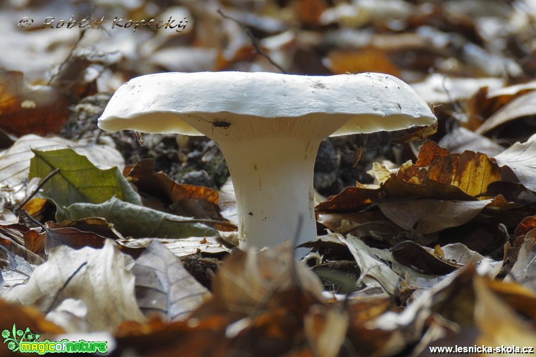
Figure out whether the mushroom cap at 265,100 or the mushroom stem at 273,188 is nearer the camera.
mushroom cap
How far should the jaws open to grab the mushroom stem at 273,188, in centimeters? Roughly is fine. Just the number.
3
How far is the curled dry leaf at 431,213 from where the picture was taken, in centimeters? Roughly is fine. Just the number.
34
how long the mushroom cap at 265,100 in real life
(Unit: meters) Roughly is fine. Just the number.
0.10
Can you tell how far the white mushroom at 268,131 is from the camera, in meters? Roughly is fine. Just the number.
0.31
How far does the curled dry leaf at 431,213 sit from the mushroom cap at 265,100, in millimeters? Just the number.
107
